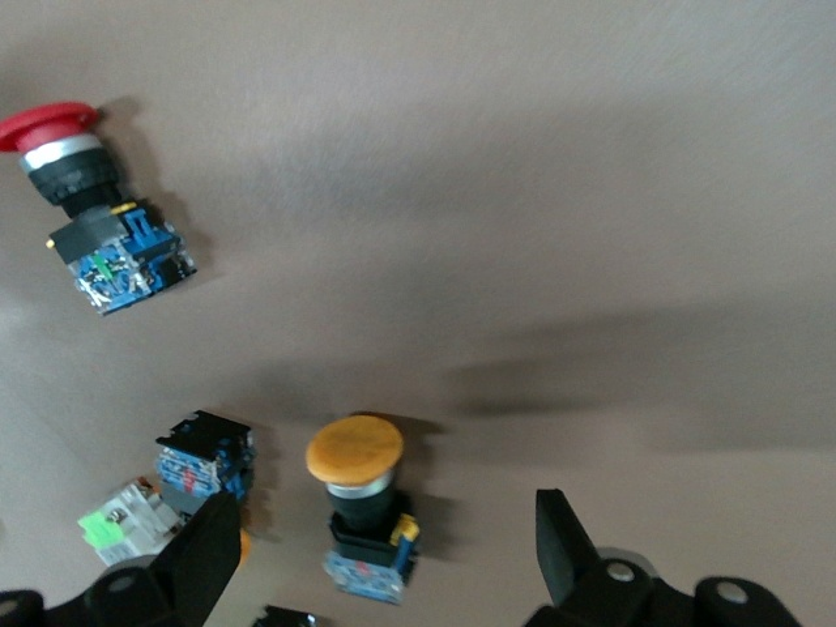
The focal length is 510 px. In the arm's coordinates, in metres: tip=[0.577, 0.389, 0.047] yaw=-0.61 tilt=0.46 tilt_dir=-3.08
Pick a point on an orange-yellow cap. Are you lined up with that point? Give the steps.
Orange-yellow cap: at (355, 451)
Spot straight below the gripper: (438, 415)
Error right in the image: about -0.026 m
Error up in the image: about -0.007 m
Image right, in the arm's axes = (cos(yaw), sin(yaw)) = (cos(-0.61), sin(-0.61)) = (0.820, -0.573)
Image up, in the arm's axes = (-sin(yaw), cos(yaw)) = (0.573, 0.820)
Move = error right * image right + error up * image up = -0.026 * (0.820, -0.573) + (-0.007) * (0.573, 0.820) = (-0.025, 0.009) m
Goal = tip + move = (0.577, 0.389) + (-0.025, 0.009) = (0.552, 0.398) m
Distance to move = sqrt((-0.025)^2 + 0.009^2) = 0.027 m
Lined up (within 0.02 m)? 0.027 >= 0.02, so no
